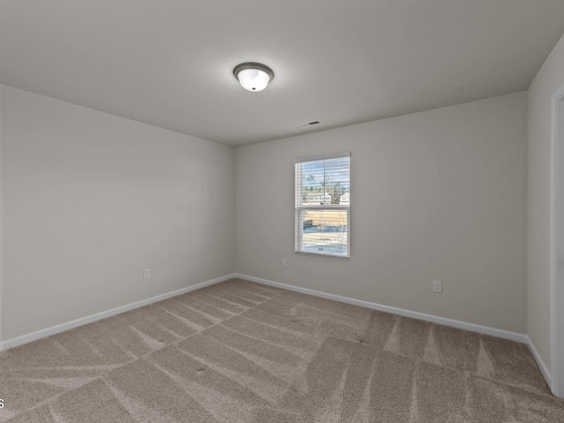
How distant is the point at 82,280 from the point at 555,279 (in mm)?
4287

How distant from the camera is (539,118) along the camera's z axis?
2.10m

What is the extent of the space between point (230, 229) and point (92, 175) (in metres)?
2.26

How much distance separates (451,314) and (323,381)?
1.79 meters

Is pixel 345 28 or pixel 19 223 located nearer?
pixel 345 28

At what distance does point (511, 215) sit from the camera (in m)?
2.53

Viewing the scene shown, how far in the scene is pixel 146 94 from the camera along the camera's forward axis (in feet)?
8.70

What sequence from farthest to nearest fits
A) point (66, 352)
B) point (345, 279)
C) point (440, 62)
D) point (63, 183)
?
point (345, 279) → point (63, 183) → point (66, 352) → point (440, 62)

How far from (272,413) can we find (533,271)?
2478mm

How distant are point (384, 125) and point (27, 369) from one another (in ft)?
13.8

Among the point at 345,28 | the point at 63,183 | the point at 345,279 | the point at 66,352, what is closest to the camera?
the point at 345,28

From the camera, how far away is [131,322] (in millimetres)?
3031

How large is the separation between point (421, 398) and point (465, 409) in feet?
0.82

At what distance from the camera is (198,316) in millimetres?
3187

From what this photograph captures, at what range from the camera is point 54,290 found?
9.16 ft

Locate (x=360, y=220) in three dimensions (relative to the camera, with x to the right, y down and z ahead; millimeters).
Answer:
(1048, 119, 3484)

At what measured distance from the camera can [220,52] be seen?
193 centimetres

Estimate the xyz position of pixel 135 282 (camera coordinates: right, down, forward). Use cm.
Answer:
(-191, 93, 349)

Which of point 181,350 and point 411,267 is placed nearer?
point 181,350

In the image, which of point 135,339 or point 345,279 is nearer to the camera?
point 135,339

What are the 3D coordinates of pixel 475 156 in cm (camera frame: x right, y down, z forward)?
(202, -58, 270)

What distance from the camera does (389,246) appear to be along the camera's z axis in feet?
10.7

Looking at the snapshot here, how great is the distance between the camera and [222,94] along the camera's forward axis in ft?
8.66
